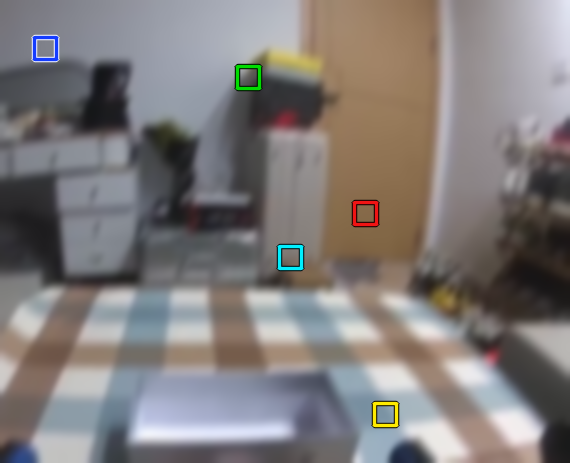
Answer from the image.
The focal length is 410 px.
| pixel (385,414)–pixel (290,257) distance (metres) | 1.45 |
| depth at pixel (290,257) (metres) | 1.86 |
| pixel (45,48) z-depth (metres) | 1.77 |
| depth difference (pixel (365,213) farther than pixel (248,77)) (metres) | 0.43 |
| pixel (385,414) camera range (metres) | 0.41 |
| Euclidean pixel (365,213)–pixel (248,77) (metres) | 1.06 |
